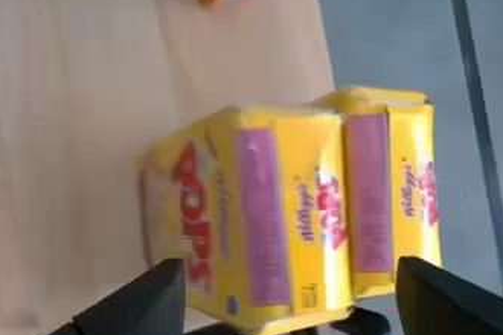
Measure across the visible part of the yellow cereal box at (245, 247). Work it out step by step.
Actual span ≈ 7.1 cm
Edge pixels: (238, 109), (250, 334)
Apparent span = sqrt((250 - 238)^2 + (334 - 109)^2) = 225 px
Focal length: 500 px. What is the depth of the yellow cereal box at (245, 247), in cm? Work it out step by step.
Depth = focal length * actual span / apparent span = 500 * 7.1 / 225 = 15.8 cm
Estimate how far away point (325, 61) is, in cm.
31.1
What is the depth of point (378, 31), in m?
1.62
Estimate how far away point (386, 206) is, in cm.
17.0
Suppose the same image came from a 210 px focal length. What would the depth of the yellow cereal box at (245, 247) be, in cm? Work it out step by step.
Depth = focal length * actual span / apparent span = 210 * 7.1 / 225 = 6.6 cm
